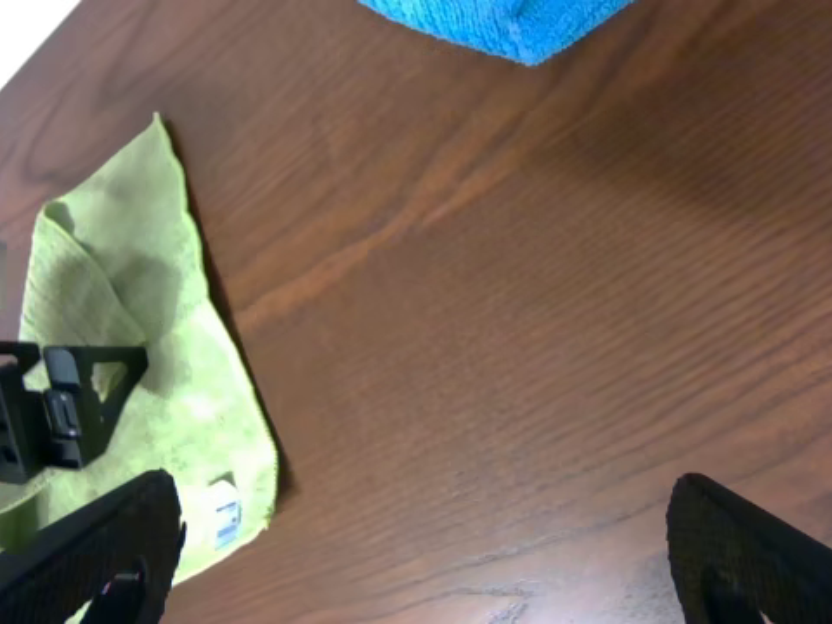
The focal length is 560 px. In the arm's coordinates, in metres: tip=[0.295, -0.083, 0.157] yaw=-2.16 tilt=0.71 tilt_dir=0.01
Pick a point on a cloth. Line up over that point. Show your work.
Cloth: at (117, 283)
Spot straight below the gripper: (589, 440)
Gap right in the image ≈ -0.317 m
Gap up in the image ≈ 0.093 m
Image right, in the arm's axes = (cos(yaw), sin(yaw)) = (cos(-2.16), sin(-2.16)) = (-0.556, -0.831)
Image up, in the arm's axes = (-sin(yaw), cos(yaw)) = (0.831, -0.556)
Move = gap right × image right + gap up × image up = -0.317 × (-0.556, -0.831) + 0.093 × (0.831, -0.556) = (0.254, 0.212) m
Target = tip + move = (0.295, -0.083) + (0.254, 0.212) = (0.549, 0.129) m
Length of the move = √(0.254² + 0.212²) = 0.331 m
Lined up to begin with (within 0.02 m)? 0.331 ≥ 0.02, so no
